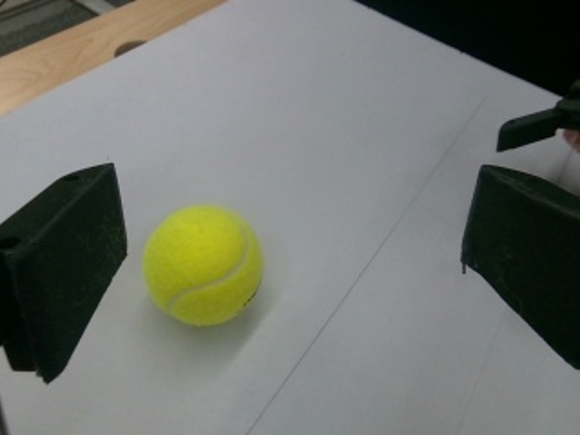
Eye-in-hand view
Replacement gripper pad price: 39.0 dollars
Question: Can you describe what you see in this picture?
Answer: A tennis ball sits on a white surface between the two dark jaws of a gripper, with a strip of light wood at the upper left.

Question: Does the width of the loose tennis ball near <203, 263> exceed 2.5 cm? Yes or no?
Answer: Yes

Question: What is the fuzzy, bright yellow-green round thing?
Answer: It's a tennis ball.

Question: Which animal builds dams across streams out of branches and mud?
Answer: The beaver

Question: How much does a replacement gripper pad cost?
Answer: It costs 39.0 dollars.

